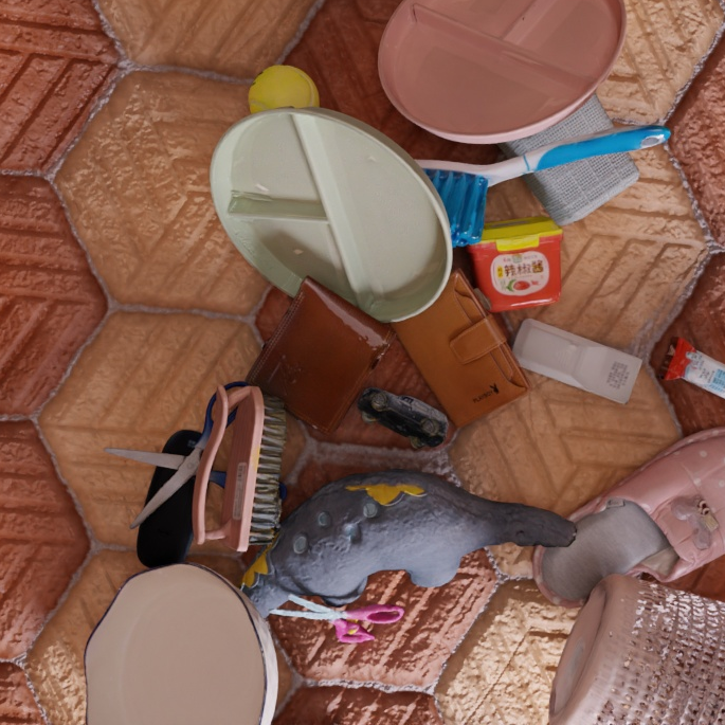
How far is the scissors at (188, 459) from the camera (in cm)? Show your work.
Opposite edges: (132, 521), (287, 492)
Real span parallel to the image plane ≈ 14.7 cm
Span in pixels = √((287 - 132)² + (521 - 492)²) = 158 px
Focal length ≈ 970 px
Depth = focal length × real span / span in pixels = 970 × 14.7 / 158 = 90.2 cm
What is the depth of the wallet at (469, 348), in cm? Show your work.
Opposite edges: (450, 273), (525, 393)
Real span parallel to the image plane ≈ 13.2 cm
Span in pixels = √((525 - 450)² + (393 - 273)²) = 142 px
Depth = focal length × real span / span in pixels = 970 × 13.2 / 142 = 90.2 cm
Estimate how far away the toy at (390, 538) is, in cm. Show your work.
Opposite edges: (243, 585), (574, 523)
Real span parallel to the image plane ≈ 31.1 cm
Span in pixels = √((574 - 243)² + (585 - 523)²) = 337 px
Depth = focal length × real span / span in pixels = 970 × 31.1 / 337 = 89.5 cm
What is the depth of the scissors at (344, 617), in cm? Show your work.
Opposite edges: (273, 609), (397, 621)
Real span parallel to the image plane ≈ 11.3 cm
Span in pixels = √((397 - 273)² + (621 - 609)²) = 125 px
Depth = focal length × real span / span in pixels = 970 × 11.3 / 125 = 87.7 cm
